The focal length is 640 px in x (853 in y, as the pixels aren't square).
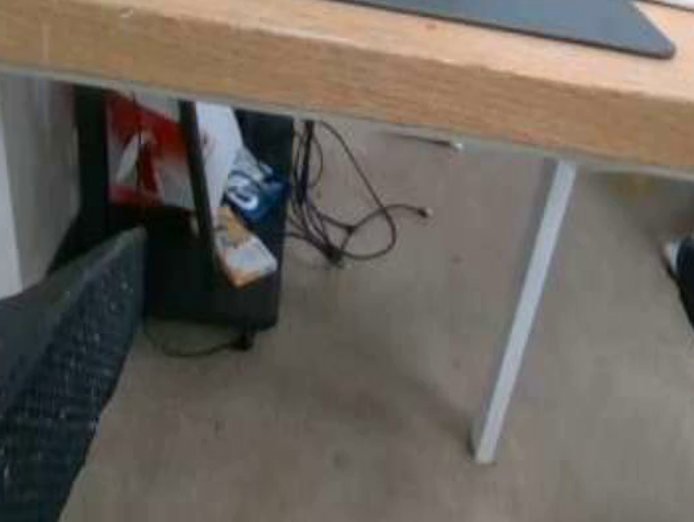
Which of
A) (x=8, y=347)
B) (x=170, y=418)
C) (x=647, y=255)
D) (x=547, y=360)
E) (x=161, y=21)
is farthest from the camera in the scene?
(x=647, y=255)

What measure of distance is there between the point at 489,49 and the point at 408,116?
3.6 cm

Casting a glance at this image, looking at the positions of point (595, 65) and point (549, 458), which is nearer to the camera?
point (595, 65)

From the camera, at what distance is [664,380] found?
149.8cm

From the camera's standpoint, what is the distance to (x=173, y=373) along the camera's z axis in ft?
4.23

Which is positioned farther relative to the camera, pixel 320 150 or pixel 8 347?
pixel 320 150

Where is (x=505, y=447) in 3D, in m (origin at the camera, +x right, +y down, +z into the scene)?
(0.316, 0.280, 1.293)

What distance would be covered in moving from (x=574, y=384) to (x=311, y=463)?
628mm

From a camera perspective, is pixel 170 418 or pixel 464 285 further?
pixel 464 285

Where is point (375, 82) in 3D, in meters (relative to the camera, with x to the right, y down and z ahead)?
(0.010, -0.046, 0.218)

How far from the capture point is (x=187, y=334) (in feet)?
4.45

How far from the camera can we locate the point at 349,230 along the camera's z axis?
5.576ft

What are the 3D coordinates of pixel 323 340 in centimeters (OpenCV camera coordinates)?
(-5.2, 13.1, 141.1)

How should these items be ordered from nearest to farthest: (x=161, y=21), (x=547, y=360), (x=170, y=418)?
(x=161, y=21), (x=170, y=418), (x=547, y=360)

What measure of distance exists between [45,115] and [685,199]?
1924mm

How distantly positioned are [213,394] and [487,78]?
3.703 ft

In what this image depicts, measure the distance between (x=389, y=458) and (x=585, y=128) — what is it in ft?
3.50

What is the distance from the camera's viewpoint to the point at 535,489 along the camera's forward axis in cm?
124.2

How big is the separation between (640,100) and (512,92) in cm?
4.4

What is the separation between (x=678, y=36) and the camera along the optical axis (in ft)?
0.89

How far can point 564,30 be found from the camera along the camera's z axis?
0.25m

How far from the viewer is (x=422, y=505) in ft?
3.88

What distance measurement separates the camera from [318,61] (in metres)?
0.21
